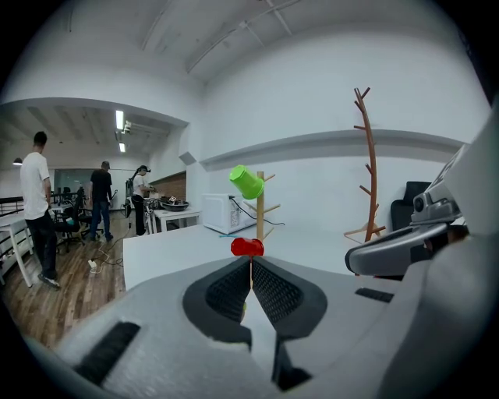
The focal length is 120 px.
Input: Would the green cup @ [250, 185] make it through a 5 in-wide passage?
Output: yep
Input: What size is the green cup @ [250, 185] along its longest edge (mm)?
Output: 93 mm
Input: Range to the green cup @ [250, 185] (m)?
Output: 0.284 m
